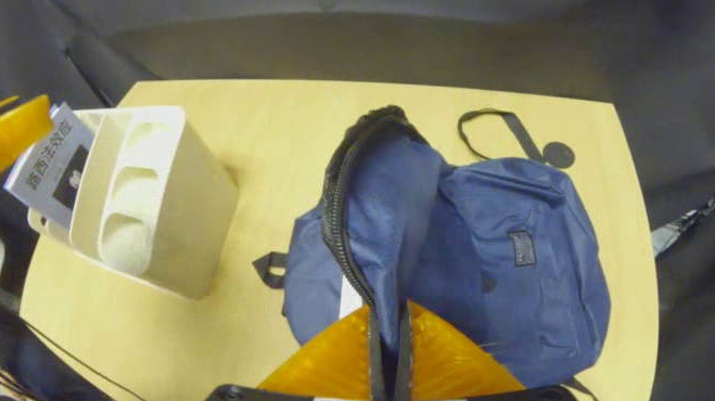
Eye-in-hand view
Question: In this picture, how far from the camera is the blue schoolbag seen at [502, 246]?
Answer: Estimated at 40.0 cm.

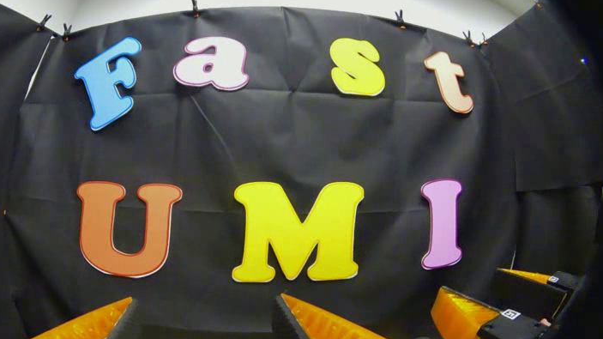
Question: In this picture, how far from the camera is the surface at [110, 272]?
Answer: Estimated at 50.4 cm.

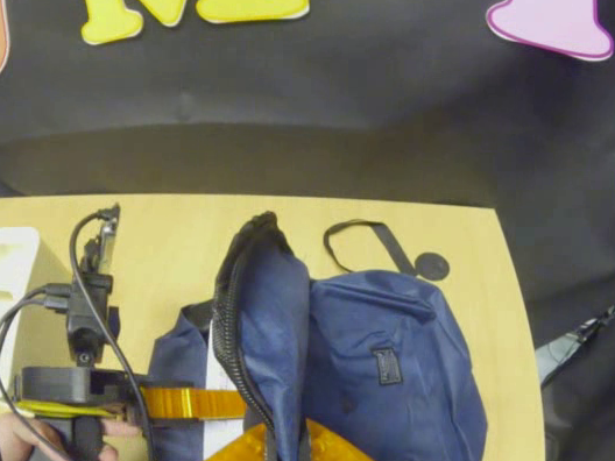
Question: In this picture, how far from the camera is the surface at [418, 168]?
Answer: Estimated at 62.7 cm.

